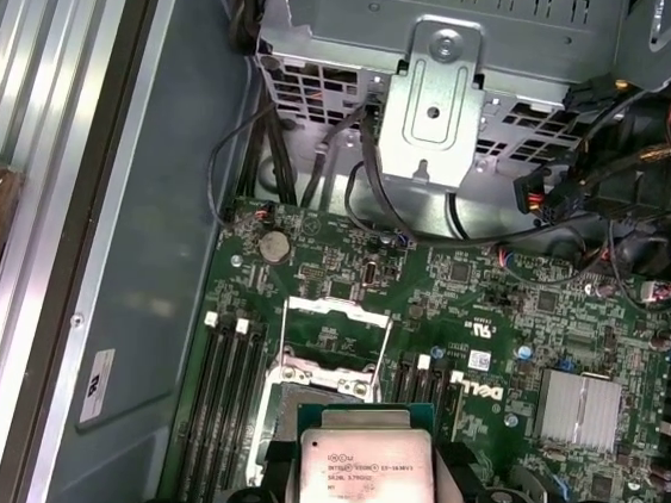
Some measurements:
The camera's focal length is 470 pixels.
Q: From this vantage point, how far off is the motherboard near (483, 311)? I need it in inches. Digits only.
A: 12.1
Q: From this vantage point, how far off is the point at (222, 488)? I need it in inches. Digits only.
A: 11.7
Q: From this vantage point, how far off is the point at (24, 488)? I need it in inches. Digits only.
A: 6.2
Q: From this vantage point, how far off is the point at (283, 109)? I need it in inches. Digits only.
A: 12.6
